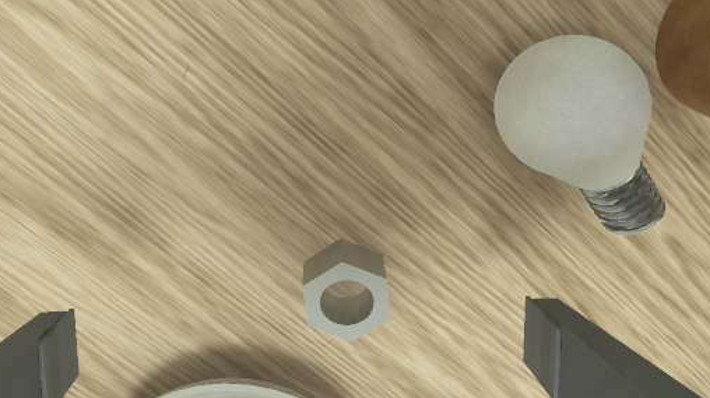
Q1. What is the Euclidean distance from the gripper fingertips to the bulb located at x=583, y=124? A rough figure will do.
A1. Looks like 8 cm.

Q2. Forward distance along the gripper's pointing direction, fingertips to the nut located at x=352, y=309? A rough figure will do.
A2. The nut located at x=352, y=309: 5 cm.

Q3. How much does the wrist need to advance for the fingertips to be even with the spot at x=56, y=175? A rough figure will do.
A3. 5 cm or so.

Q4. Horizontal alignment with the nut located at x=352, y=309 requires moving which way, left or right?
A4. Right.

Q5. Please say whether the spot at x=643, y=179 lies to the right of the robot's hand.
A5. yes

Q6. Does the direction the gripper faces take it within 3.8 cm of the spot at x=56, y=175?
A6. no

